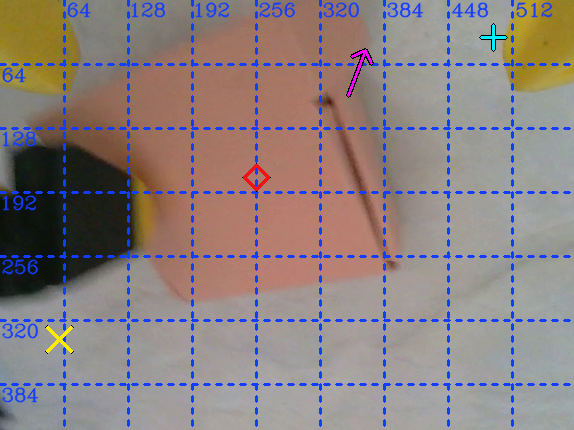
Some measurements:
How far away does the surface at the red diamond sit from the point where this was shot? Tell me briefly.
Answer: The depth is 206 mm.
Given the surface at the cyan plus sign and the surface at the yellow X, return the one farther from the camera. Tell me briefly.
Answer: The surface at the yellow X lies farther out.
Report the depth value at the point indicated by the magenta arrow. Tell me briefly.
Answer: 200 mm or so.
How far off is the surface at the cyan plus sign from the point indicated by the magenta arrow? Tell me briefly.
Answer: My estimate is 58 mm.
